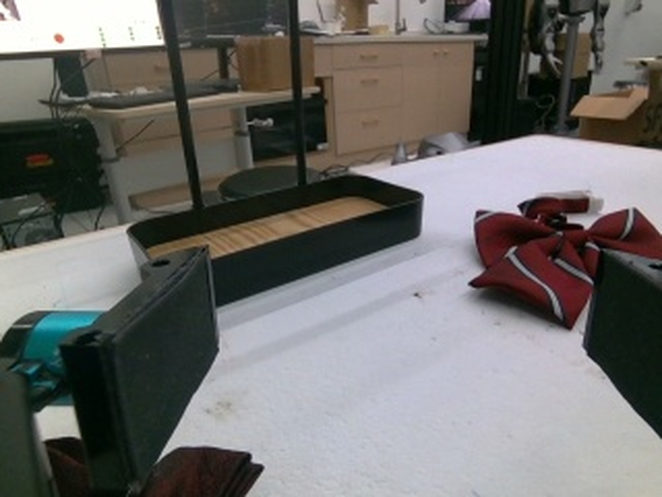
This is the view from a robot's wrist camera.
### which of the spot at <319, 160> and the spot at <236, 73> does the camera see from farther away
The spot at <319, 160> is more distant.

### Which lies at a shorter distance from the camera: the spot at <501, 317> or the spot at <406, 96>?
Pretty sure it's the spot at <501, 317>.

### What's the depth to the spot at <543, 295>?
It's about 0.23 m away.

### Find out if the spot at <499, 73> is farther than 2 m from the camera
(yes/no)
No

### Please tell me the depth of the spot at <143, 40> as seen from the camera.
Approximately 1.57 m.

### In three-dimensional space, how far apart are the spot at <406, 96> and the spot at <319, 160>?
About 0.79 m, straight-line.

